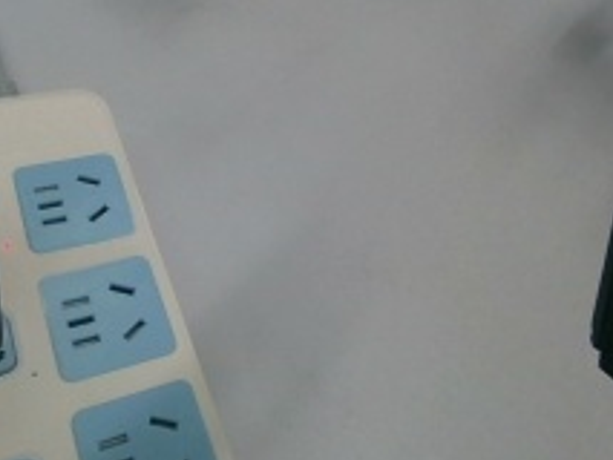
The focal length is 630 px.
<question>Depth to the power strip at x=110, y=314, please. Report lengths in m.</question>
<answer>About 0.182 metres</answer>
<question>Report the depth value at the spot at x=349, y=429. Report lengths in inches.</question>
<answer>About 8.6 inches</answer>
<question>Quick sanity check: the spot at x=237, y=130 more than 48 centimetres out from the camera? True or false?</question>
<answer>False</answer>
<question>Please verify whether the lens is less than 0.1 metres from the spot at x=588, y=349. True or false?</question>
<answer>False</answer>
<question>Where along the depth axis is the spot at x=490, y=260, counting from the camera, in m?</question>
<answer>About 0.277 metres</answer>
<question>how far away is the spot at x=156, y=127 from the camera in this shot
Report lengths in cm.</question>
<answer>About 25.9 centimetres</answer>
